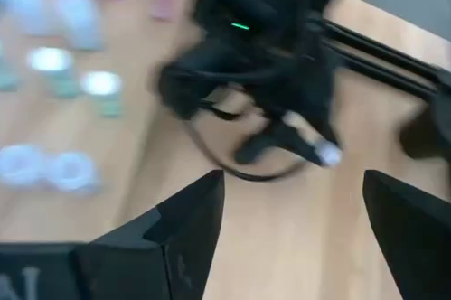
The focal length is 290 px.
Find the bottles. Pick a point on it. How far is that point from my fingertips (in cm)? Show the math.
Where the fingertips would meet: at (294, 186), depth ≈ 10.9 cm
Bottles: at (51, 65), depth ≈ 27.8 cm
Forward = object depth − fingertip depth = 27.8 − 10.9 = 16.9 cm
Right of the fingertips ≈ -22.0 cm
Down from the fingertips ≈ -8.8 cm
Total distance = √(forward² + right² + down²) = √(16.9² + (-22.0)² + (-8.8)²) = 29.1 cm
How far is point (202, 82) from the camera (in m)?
0.28
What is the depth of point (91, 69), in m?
0.35
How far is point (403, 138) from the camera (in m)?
0.52
